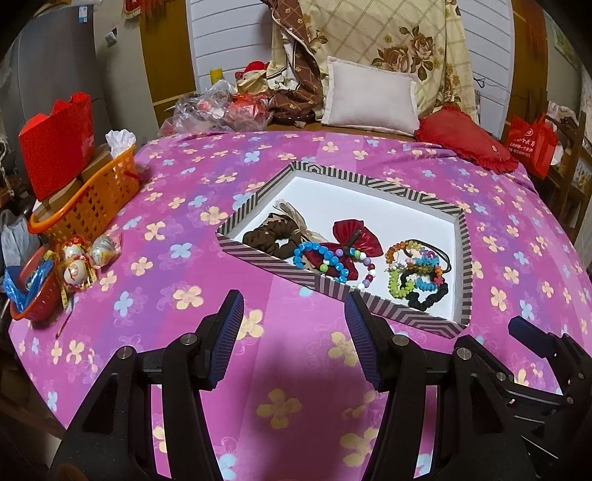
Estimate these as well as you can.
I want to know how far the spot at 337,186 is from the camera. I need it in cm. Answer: I'd estimate 41.0 cm.
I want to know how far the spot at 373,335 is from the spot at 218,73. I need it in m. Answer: Best guess: 1.251 m.
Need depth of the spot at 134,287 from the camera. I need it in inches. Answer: I'd say 10.7 in.
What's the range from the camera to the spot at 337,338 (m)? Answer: Depth: 0.220 m.
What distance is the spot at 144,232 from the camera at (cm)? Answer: It's 34.2 cm away.
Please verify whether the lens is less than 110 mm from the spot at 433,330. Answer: no
